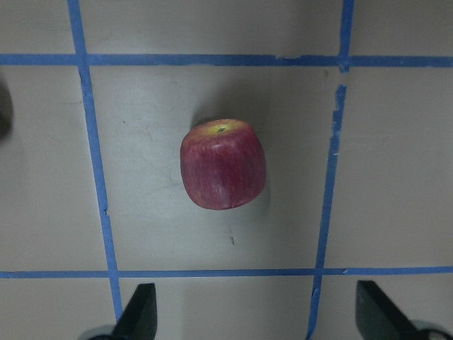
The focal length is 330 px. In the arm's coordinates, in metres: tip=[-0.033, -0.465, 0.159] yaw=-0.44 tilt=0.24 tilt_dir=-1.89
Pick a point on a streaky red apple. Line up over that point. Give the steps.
Streaky red apple: pixel (222, 154)
Going straight down, the gripper lands at: (239, 193)
Gap right in the picture ≈ -0.014 m
Gap up in the picture ≈ 0.034 m
Picture right, in the arm's axes = (cos(yaw), sin(yaw)) = (cos(-0.44), sin(-0.44)) = (0.905, -0.426)
Picture up, in the arm's axes = (-sin(yaw), cos(yaw)) = (0.426, 0.905)
Move = gap right × picture right + gap up × picture up = -0.014 × (0.905, -0.426) + 0.034 × (0.426, 0.905) = (0.002, 0.037) m
Target = tip + move = (-0.033, -0.465) + (0.002, 0.037) = (-0.031, -0.428) m
Length of the move = √(0.002² + 0.037²) = 0.037 m
Lined up before the move (within 0.02 m)? 0.037 ≥ 0.02, so no
